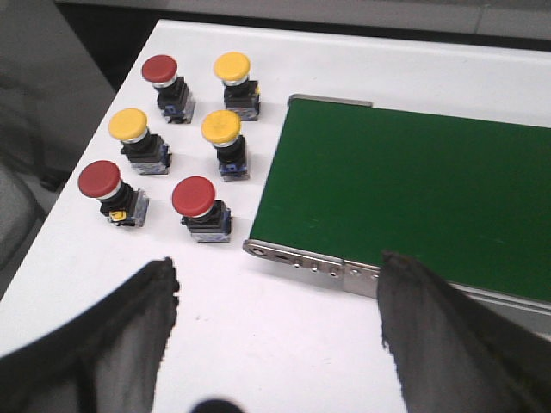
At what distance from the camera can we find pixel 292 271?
391 mm

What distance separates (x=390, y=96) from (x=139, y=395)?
43.7 cm

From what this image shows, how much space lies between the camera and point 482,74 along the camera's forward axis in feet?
1.548

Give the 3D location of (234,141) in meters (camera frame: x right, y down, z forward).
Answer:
(-0.040, -0.044, 0.401)

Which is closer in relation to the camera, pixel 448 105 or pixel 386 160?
pixel 386 160

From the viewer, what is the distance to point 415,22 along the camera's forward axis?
1.635 feet

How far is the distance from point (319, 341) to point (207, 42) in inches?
15.64

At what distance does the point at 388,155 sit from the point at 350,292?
12.6 centimetres

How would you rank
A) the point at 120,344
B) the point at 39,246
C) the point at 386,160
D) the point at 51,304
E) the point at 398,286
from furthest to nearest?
the point at 39,246 → the point at 51,304 → the point at 386,160 → the point at 398,286 → the point at 120,344

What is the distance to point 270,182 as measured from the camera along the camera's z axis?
36.1 centimetres

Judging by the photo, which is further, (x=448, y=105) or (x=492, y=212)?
(x=448, y=105)

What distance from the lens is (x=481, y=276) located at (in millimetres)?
301

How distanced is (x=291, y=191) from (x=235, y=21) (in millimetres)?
319

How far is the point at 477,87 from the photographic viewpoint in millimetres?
464

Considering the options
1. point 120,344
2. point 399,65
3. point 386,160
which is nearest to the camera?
point 120,344

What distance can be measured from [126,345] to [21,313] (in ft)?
1.293

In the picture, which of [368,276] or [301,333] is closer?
[368,276]

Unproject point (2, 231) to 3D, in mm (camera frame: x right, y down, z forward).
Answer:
(-519, 83, 806)

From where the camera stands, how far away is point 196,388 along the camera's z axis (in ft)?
1.157

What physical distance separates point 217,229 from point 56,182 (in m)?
1.190

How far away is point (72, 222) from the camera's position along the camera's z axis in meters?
0.447

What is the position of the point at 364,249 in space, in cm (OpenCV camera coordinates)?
(6.7, 4.8, 32.1)

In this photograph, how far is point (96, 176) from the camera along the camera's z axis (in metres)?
0.379
